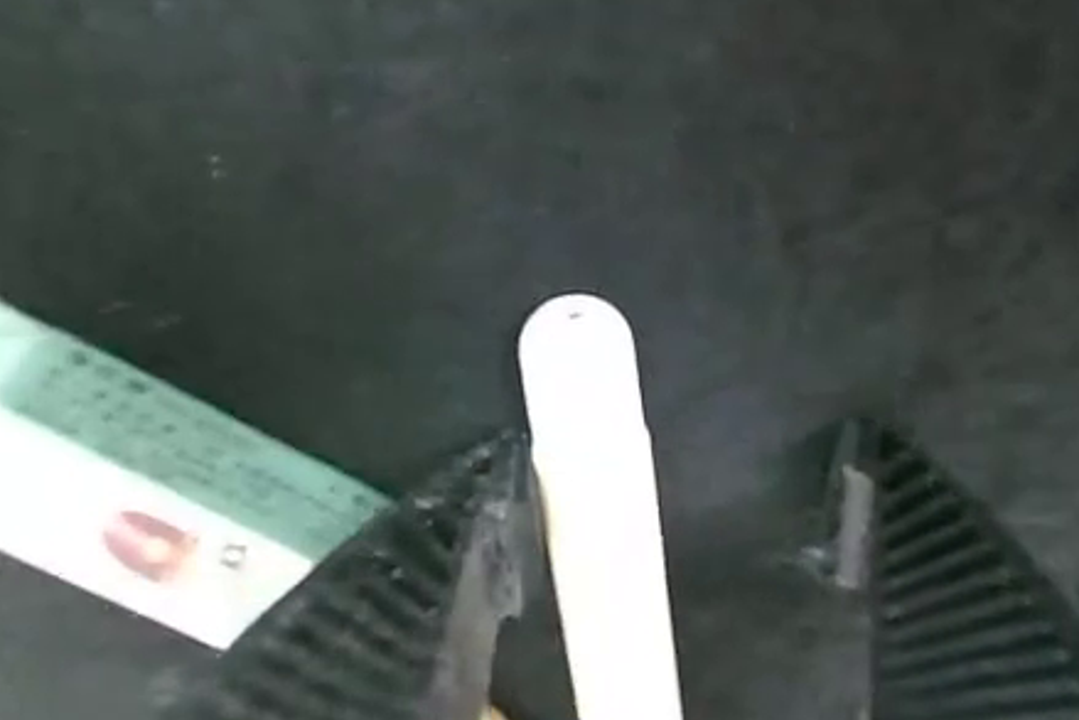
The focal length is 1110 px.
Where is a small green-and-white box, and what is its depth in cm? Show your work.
Pixel: (97, 450)
Endpoints: (71, 580), (165, 385)
Span in the image = √((165 − 71)² + (580 − 385)²) = 216 px
Physical span ≈ 2.2 cm
Distance = focal length × physical span ÷ span in the image = 1110 × 2.2 ÷ 216 = 11.3 cm
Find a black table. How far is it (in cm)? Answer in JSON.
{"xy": [969, 45], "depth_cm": 10.4}
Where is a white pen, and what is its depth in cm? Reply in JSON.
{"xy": [596, 563], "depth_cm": 12.6}
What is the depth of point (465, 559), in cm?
10.9
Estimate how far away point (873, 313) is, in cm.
11.7
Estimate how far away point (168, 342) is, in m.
0.12
